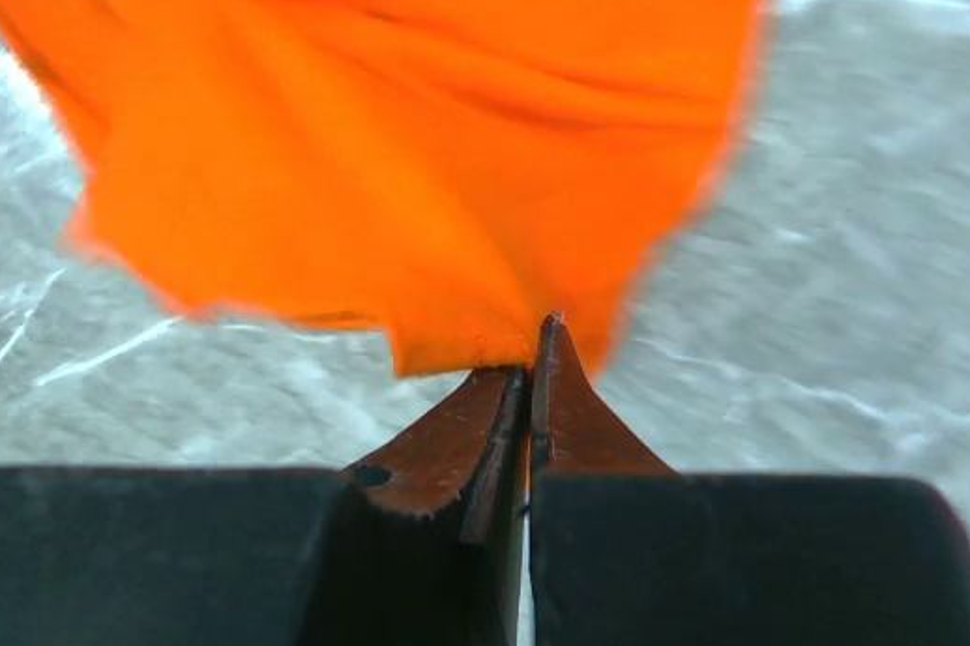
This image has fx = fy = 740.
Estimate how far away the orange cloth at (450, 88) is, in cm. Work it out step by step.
Actual span ~ 27.5 cm
Opposite edges: (42, 88), (740, 88)
Apparent span = 740 - 42 = 698 px
Distance from the camera = focal length * actual span / apparent span = 740 * 27.5 / 698 = 29.2 cm
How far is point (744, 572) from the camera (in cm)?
3.1
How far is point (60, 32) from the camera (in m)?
0.27
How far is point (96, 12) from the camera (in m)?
0.26
